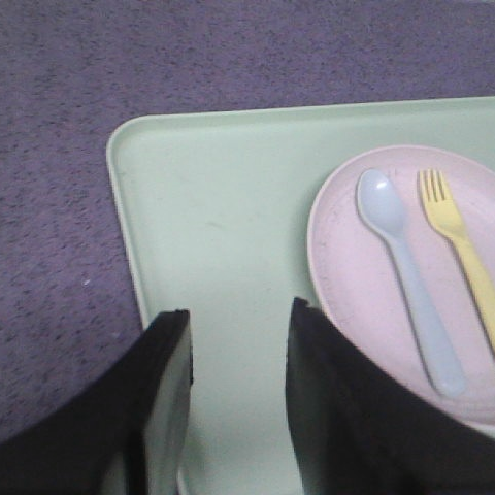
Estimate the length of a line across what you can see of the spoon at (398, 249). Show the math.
True size ≈ 15.5 cm
Opposite edges: (365, 171), (459, 393)
Size in pixels = sqrt((459 - 365)^2 + (393 - 171)^2) = 241 px
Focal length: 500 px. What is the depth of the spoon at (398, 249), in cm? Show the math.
Distance = focal length * true size / size in pixels = 500 * 15.5 / 241 = 32.2 cm
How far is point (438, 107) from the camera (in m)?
0.434
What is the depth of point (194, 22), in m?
0.428
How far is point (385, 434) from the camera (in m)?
0.067
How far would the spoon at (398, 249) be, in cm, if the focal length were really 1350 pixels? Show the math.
Distance = focal length * true size / size in pixels = 1350 * 15.5 / 241 = 86.8 cm
